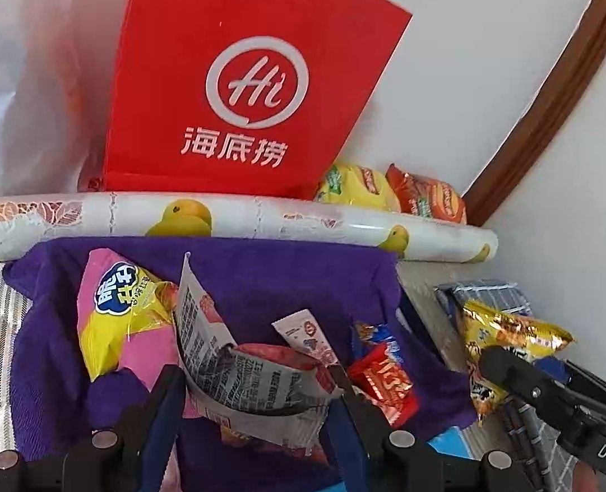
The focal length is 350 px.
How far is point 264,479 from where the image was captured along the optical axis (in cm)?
17.0

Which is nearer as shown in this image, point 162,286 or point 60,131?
point 162,286

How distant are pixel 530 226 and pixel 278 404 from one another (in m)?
0.712

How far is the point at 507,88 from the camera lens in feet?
1.633

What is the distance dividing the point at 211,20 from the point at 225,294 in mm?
218

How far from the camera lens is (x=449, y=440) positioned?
0.665 feet

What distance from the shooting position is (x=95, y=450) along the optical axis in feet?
0.190

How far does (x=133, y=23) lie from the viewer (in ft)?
0.591

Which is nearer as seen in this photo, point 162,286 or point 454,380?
point 162,286

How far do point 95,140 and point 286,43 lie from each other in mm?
195

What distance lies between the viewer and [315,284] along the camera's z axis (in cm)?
32.9

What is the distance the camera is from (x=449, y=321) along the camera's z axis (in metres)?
0.415

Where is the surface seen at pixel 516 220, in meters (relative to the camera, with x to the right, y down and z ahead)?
(0.457, -0.066, 0.634)

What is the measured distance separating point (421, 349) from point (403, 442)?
26.0 centimetres

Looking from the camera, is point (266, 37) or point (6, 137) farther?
point (266, 37)

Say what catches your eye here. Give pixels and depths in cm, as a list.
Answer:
- small red packet [387, 384]: 25.6 cm
- purple cloth [286, 278]: 31.5 cm
- red-and-white snack packet [253, 379]: 8.7 cm
- pink-and-yellow snack bag [124, 323]: 16.9 cm
- red paper bag [253, 65]: 24.2 cm
- rolled printed sheet [169, 227]: 25.2 cm

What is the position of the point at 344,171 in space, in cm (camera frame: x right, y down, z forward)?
(5.5, -9.7, 43.9)

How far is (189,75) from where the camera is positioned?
22.9cm
